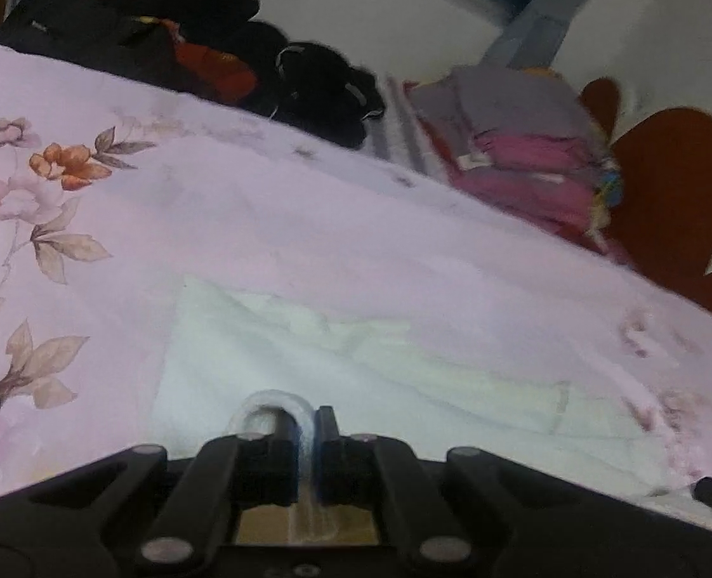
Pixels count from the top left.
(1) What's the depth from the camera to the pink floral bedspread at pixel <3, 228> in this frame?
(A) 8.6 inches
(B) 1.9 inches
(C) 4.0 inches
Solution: (A)
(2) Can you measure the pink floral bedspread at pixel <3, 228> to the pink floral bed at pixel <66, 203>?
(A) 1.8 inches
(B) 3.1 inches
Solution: (A)
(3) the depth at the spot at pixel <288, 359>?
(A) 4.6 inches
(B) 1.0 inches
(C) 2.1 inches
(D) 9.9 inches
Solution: (D)
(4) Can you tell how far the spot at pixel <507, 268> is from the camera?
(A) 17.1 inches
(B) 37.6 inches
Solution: (A)
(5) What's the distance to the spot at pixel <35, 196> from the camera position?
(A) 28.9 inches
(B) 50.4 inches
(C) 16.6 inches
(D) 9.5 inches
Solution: (D)
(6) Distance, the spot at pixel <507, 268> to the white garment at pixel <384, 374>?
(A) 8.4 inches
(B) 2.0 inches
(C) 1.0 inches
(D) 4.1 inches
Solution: (A)
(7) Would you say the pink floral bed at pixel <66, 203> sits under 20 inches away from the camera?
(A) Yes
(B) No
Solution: (A)
